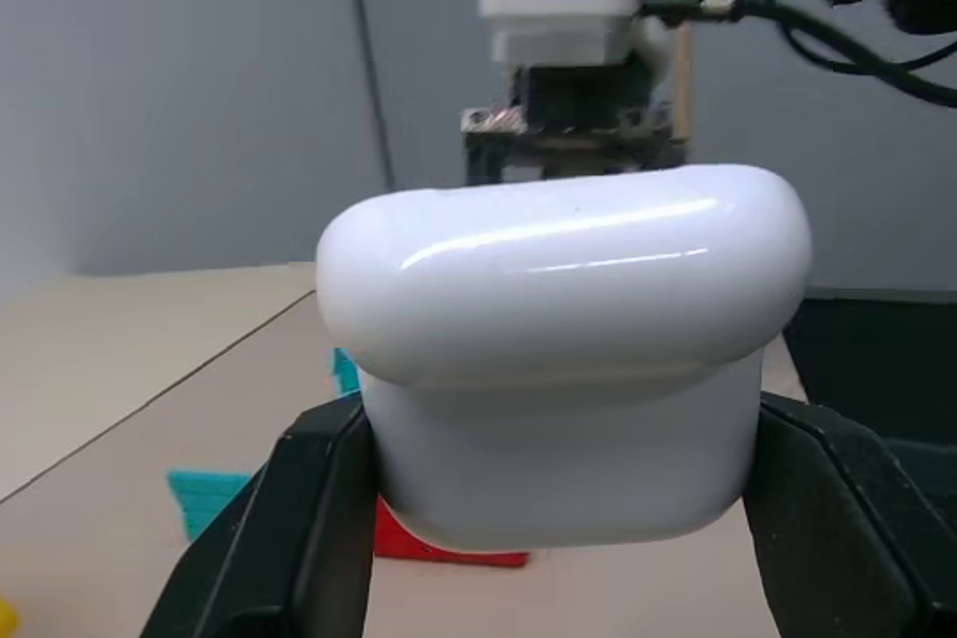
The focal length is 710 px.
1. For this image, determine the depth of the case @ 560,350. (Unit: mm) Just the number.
71
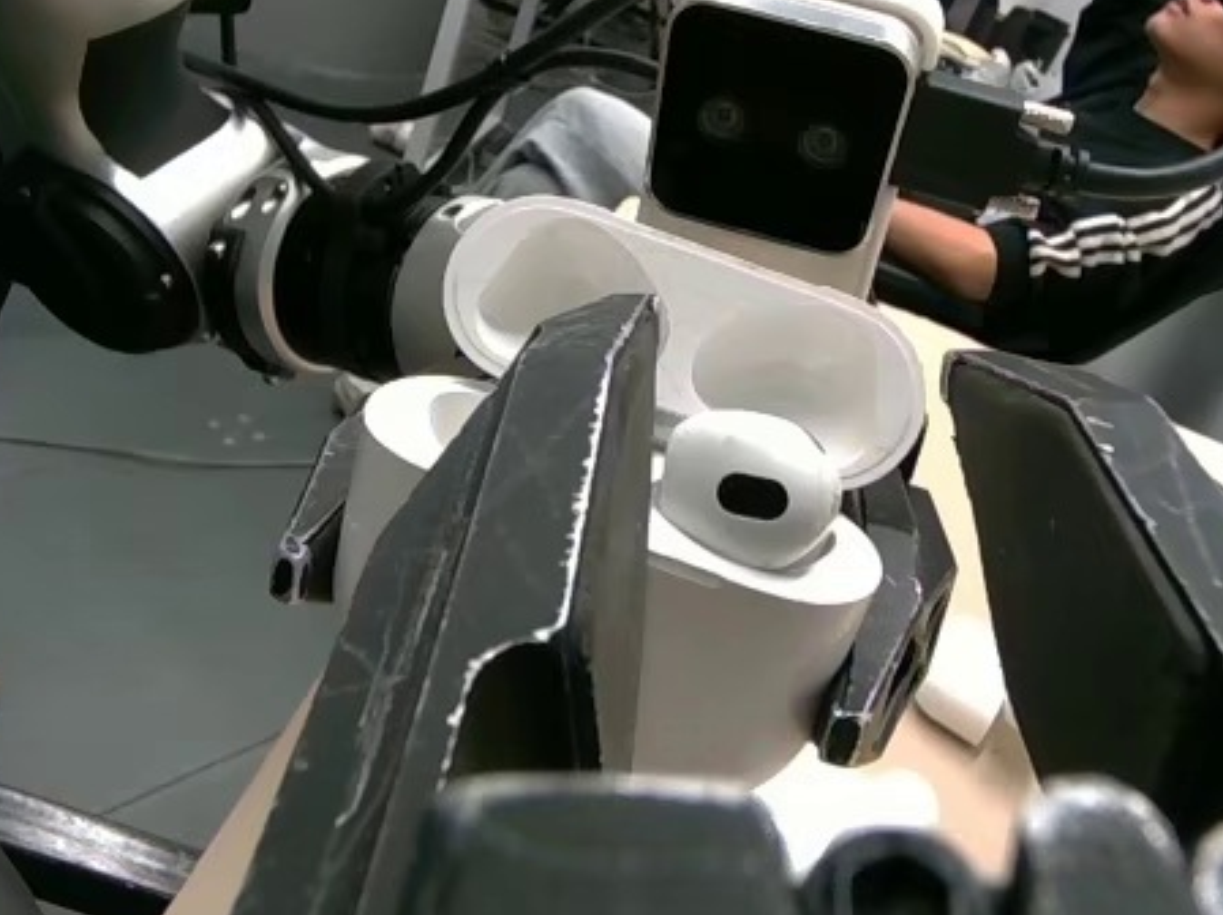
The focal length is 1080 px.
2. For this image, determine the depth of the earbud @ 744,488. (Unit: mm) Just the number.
119
